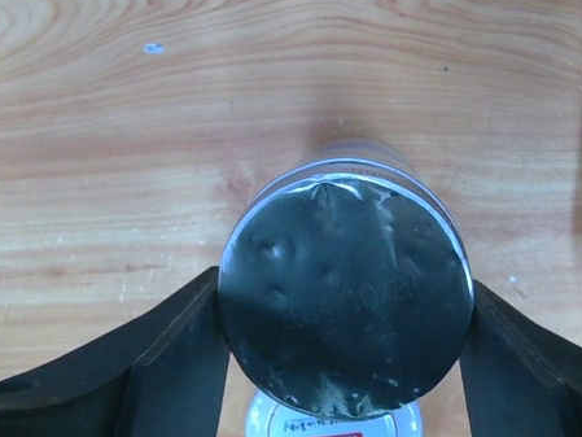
Estimate how far from the lens the spot at column 68, row 427 is. Measure in centimetres. A rough figure will do. Answer in JSON. -> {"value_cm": 7}
Can you tell how far the spot at column 39, row 331 is from the camera? Measure in centimetres. A rough figure will do. Answer in JSON. -> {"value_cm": 30}
Estimate how far the spot at column 122, row 196 lies from the spot at column 414, row 322 in the physical scene. Measure in centimetres. A rough figure will do. Answer in JSON. -> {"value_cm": 20}
distance camera the spot at column 122, row 196
Measure in centimetres. A rough figure will do. Answer in JSON. -> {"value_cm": 28}
Tell me how far into the scene the spot at column 86, row 161 sits, measured from the camera. Measure in centimetres. A rough figure will do. Answer in JSON. -> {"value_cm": 28}
